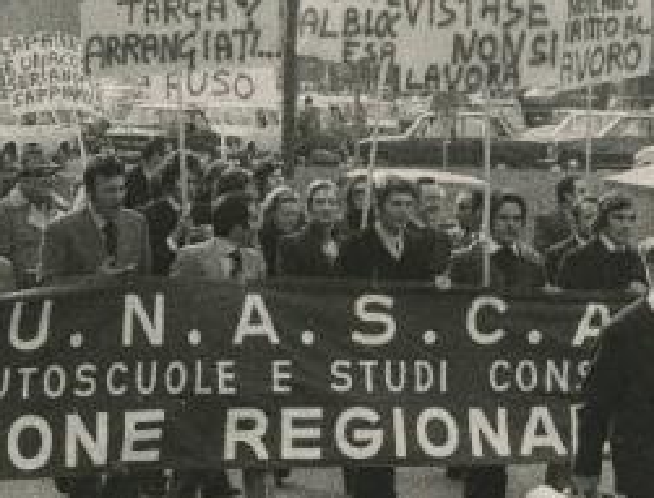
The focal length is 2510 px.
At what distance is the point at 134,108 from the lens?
171 feet

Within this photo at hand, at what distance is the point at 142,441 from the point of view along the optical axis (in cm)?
1008

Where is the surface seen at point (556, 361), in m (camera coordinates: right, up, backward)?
(0.99, -0.48, -10.92)

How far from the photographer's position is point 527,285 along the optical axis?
1215 cm

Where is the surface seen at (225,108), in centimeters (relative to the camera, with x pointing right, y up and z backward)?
(-207, 286, -5104)

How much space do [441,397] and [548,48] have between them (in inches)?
164

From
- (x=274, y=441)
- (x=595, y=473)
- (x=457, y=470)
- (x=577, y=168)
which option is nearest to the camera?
(x=595, y=473)

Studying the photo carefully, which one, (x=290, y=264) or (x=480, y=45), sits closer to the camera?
(x=290, y=264)

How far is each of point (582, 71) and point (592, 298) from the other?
8.50 m

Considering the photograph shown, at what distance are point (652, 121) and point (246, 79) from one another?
799 inches

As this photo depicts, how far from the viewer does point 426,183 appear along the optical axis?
15.4 m

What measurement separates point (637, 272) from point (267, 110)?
4008cm

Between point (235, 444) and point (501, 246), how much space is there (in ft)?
7.88

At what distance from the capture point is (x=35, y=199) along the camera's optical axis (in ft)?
42.1

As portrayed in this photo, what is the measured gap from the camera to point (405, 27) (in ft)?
47.0

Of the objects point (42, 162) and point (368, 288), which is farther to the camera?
point (42, 162)

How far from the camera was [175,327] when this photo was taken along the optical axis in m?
10.2

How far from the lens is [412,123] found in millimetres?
48509

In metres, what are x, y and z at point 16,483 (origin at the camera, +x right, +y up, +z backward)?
(-1.52, -1.15, -12.33)

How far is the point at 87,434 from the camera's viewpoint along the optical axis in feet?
32.7

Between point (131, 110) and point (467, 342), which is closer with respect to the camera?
point (467, 342)

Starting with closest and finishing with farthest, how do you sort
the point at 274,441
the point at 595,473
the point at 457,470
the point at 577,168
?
the point at 595,473, the point at 274,441, the point at 457,470, the point at 577,168

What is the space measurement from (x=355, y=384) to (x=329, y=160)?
120 feet
